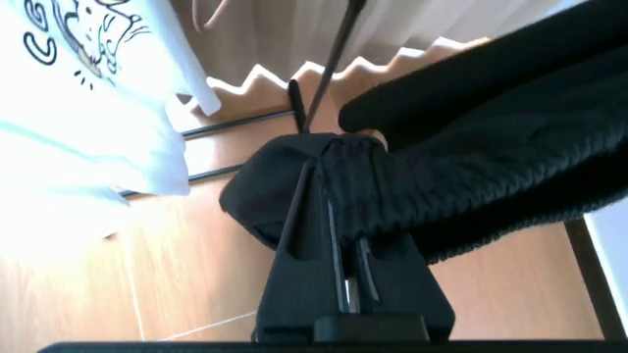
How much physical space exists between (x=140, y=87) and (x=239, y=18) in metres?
0.355

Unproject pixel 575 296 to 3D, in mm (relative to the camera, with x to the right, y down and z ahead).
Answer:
(1092, 493, 1300)

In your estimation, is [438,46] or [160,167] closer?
[160,167]

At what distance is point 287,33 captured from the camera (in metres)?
0.939

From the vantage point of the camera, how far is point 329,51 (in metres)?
1.150

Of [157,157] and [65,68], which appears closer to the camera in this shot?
[65,68]

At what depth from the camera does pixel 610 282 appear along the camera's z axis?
1.222 m

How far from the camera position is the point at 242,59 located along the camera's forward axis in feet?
3.369

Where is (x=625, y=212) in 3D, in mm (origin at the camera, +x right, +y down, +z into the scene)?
(1111, 124, 1114)

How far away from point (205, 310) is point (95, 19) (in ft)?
3.168

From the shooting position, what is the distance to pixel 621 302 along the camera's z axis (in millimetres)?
1198

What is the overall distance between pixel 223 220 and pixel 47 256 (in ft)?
1.973

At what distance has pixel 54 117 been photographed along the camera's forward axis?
0.348 meters

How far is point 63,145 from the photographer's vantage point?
1.182 ft

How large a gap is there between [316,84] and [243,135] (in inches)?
13.95

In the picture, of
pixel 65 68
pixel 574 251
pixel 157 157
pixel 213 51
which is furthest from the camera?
pixel 574 251

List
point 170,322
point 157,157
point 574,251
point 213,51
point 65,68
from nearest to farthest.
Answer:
point 65,68 < point 157,157 < point 213,51 < point 170,322 < point 574,251

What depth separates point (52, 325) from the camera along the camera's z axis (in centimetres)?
104.9

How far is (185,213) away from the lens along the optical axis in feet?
3.757

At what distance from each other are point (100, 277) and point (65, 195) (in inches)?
36.30

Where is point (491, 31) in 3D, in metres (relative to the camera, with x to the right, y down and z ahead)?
(0.751, -0.609, 1.319)

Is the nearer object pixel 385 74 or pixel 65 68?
pixel 65 68

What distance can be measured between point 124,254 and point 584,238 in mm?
1769
